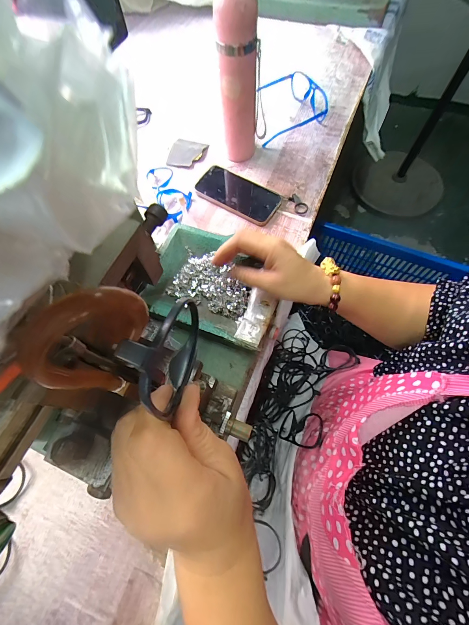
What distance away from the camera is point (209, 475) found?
0.15 m

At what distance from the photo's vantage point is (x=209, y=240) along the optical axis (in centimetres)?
42.3

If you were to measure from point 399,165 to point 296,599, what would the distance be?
177.8 centimetres

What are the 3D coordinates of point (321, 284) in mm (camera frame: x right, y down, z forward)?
(101, -32, 327)

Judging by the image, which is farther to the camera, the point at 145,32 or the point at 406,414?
the point at 145,32

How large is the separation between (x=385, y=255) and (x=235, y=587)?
960 mm

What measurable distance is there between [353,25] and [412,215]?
3.099 ft

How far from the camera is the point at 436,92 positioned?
5.890 feet

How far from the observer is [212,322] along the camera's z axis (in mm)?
369

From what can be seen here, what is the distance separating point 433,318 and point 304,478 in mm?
262

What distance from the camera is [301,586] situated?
351 mm

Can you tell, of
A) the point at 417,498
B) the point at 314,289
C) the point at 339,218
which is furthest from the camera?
the point at 339,218

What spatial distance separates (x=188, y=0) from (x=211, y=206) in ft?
2.30

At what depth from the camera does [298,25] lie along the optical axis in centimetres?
77.5

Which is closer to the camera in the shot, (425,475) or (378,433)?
(425,475)

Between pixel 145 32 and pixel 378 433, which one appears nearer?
pixel 378 433

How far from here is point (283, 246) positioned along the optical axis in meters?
0.32

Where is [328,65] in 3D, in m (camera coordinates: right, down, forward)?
(0.224, -0.588, 0.671)

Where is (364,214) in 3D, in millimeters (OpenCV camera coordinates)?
(663, -502, 1437)

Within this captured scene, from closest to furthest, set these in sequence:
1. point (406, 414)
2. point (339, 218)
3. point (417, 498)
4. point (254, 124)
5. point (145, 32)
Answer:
point (417, 498) < point (406, 414) < point (254, 124) < point (145, 32) < point (339, 218)

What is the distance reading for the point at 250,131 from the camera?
0.53 metres

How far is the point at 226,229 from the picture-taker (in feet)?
1.71

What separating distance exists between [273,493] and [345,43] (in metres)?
1.03
